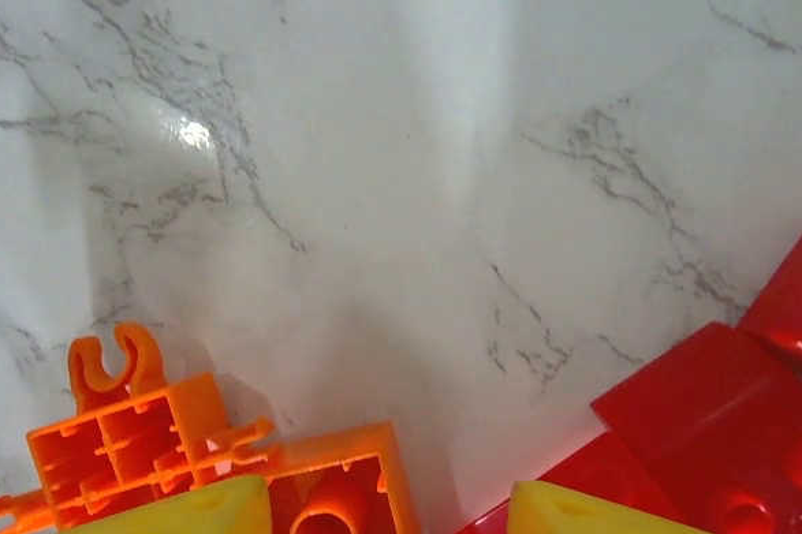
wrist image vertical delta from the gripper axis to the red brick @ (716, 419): Up by 0.4 in.
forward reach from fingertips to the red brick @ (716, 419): 0.5 in.
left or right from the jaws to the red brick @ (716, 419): Right.
